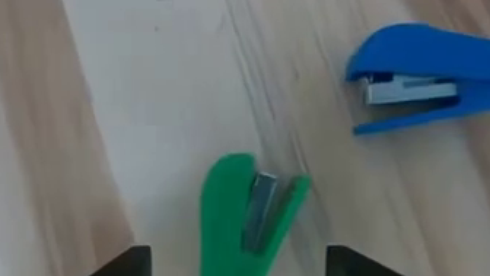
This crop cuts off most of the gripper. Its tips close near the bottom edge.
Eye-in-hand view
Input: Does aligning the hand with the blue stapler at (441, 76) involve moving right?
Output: Yep
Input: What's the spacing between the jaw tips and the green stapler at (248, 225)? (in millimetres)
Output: About 14 millimetres
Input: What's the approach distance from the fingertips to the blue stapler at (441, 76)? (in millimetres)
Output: About 17 millimetres
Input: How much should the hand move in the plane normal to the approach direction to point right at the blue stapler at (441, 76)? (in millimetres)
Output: 47 millimetres to the right, then 41 millimetres up
